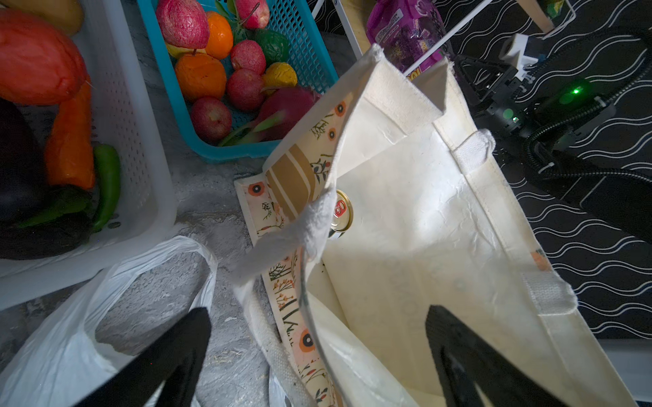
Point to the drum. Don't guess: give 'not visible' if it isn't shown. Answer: not visible
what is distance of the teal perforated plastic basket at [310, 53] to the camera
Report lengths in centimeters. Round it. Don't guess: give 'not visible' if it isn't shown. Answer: 41 centimeters
